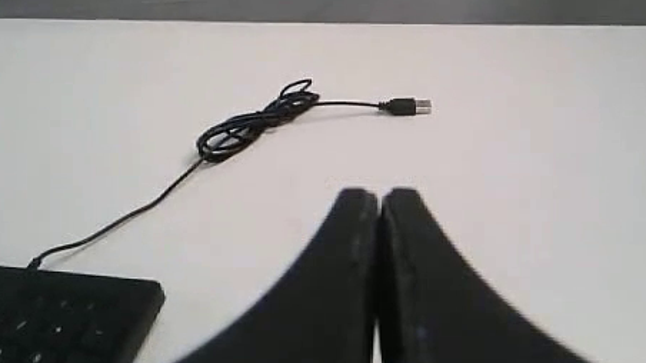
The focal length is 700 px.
end-effector offset to the keyboard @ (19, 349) - Left 16.1 centimetres, then down 15.8 centimetres, then forward 16.5 centimetres.
